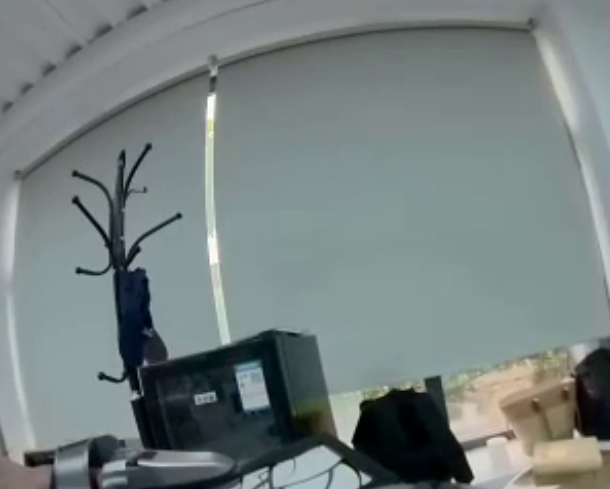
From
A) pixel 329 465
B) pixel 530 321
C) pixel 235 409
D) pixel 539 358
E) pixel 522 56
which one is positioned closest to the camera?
pixel 329 465

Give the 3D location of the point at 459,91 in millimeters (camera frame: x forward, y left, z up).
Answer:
(1358, -659, 773)

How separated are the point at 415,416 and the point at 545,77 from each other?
1.768 metres

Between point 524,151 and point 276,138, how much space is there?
113.3 centimetres

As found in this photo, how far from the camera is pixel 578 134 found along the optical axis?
43.84 inches

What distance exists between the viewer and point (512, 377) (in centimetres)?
122.7

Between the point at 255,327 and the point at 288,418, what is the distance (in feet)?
2.318

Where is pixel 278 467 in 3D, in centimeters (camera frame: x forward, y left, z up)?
(23.5, 3.7, -18.4)

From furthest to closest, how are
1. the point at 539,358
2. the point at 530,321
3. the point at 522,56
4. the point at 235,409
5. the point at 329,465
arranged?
the point at 522,56, the point at 539,358, the point at 530,321, the point at 235,409, the point at 329,465

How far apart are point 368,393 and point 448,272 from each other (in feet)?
1.962

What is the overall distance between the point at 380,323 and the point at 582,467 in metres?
0.897

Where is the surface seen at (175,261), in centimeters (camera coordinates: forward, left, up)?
(153.3, 59.7, -6.2)

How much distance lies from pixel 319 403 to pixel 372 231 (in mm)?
719

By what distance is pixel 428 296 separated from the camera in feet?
3.790

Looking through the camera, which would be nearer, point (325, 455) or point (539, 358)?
point (325, 455)

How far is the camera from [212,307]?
56.02 inches

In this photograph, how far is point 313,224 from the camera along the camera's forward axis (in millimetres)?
1368

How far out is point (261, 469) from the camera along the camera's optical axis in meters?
0.234

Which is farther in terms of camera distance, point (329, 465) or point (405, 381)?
point (405, 381)

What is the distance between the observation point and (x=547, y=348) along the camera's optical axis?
0.949m

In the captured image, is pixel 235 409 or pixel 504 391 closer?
pixel 235 409

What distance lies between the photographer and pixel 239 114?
64.17 inches

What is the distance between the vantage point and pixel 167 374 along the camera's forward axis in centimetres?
74.6
